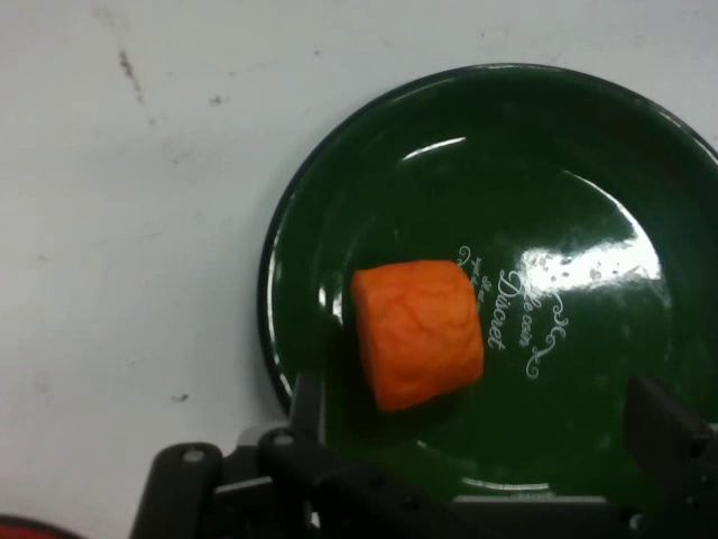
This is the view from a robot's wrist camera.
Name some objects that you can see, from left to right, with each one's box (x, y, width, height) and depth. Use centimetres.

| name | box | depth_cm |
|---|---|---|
| green plate | [258, 65, 460, 441] | 33.6 |
| orange clay block | [351, 261, 133, 150] | 26.8 |

